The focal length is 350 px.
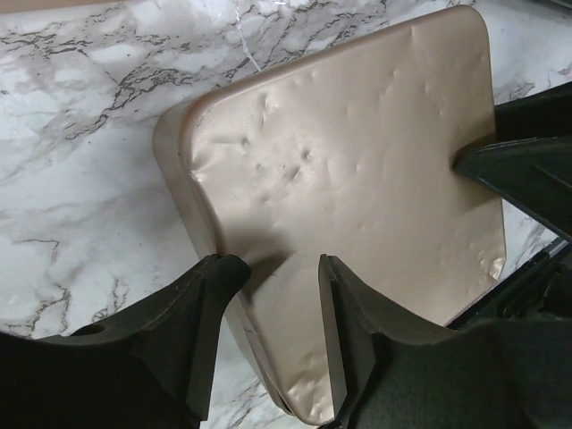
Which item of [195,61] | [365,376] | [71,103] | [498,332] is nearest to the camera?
[498,332]

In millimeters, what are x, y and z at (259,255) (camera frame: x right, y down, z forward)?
(-13, 16, 153)

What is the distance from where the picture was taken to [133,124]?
0.174 m

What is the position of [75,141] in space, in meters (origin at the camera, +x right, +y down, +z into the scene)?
(-0.101, -0.036, 0.164)

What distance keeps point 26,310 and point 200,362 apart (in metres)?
0.126

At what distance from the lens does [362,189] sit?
173 millimetres

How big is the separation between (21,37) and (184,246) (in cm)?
12.1

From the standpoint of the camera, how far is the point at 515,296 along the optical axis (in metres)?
0.419

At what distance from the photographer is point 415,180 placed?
0.189 m

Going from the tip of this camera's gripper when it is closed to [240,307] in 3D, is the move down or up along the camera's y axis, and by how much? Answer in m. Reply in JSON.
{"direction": "down", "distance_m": 0.022}

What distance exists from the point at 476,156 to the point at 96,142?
0.657ft

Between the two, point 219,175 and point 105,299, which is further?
point 105,299

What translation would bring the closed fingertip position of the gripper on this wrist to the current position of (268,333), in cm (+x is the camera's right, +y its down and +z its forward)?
(-0.3, 3.5, 1.5)

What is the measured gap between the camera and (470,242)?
0.227 metres

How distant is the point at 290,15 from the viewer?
0.647 ft

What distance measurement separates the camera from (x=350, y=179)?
0.168 metres

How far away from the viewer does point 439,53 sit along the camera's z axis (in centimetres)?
17.7

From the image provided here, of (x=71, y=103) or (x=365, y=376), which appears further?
(x=71, y=103)

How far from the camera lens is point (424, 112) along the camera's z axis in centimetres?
18.1

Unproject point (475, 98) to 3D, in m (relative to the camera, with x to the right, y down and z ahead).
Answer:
(0.106, -0.068, 0.198)

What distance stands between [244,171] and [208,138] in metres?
0.019

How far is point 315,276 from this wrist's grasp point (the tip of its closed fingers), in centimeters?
3.1

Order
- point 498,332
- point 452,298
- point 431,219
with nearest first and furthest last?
point 498,332 → point 431,219 → point 452,298

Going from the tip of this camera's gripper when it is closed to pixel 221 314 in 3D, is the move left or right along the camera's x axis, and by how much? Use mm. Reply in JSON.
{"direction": "left", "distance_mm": 19}

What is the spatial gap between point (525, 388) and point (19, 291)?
0.208m

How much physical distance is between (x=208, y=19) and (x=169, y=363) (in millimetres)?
168
